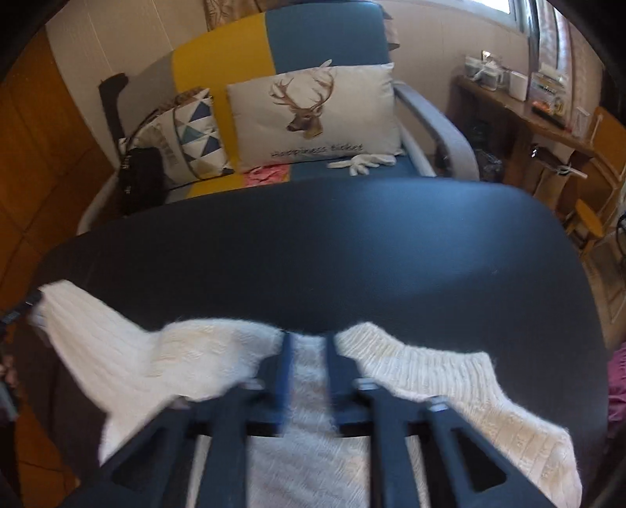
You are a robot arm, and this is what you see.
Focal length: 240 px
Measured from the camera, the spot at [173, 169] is 72 centimetres away.
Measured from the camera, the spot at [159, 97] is 62 centimetres away.
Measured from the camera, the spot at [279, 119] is 58 centimetres away.
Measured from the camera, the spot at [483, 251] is 24 centimetres away.
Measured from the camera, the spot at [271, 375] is 8 centimetres away.
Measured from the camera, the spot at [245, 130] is 63 centimetres away.
